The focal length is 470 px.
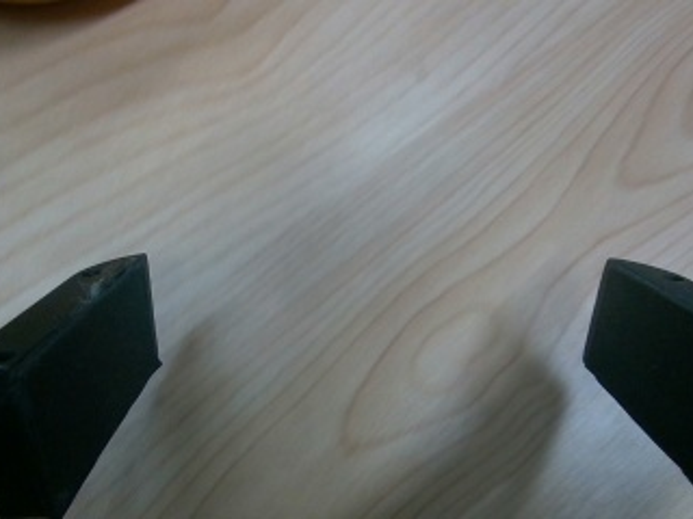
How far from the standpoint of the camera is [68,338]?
64mm

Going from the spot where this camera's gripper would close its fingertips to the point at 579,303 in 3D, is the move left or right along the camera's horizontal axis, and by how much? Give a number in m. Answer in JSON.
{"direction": "right", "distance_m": 0.050}

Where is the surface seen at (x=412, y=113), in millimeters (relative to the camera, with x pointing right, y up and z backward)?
(18, 41, -132)

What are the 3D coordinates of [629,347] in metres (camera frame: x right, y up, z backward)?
(0.048, -0.015, -0.082)

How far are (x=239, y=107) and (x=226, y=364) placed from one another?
7.1 centimetres

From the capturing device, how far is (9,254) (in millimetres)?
110

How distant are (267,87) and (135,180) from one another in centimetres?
4.5

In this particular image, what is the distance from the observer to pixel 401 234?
0.118 meters

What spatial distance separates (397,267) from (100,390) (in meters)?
0.069

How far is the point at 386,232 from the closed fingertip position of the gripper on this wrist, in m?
0.016

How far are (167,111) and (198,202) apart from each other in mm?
31

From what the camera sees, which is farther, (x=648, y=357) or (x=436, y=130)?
(x=436, y=130)

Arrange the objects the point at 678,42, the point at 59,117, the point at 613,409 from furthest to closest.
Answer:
1. the point at 678,42
2. the point at 59,117
3. the point at 613,409

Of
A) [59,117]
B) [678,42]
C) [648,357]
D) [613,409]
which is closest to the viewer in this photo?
[648,357]

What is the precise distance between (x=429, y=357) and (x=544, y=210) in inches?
1.96

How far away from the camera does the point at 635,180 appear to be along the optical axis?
0.127 m

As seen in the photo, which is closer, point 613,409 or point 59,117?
point 613,409

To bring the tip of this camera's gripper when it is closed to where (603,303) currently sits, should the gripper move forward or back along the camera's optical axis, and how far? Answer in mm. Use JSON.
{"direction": "back", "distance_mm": 27}

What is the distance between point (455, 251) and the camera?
0.116 m

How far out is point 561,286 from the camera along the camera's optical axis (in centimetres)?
11.4

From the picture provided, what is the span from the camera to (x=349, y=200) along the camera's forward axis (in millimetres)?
121

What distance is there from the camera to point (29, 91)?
129 mm

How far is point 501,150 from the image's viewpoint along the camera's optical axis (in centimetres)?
12.9

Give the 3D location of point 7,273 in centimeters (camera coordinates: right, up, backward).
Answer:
(-8.1, -0.3, -10.8)

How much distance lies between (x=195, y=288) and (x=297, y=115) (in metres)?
0.056

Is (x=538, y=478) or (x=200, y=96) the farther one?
(x=200, y=96)

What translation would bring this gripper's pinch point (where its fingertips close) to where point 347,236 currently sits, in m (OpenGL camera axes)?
(-0.005, 0.013, -0.003)
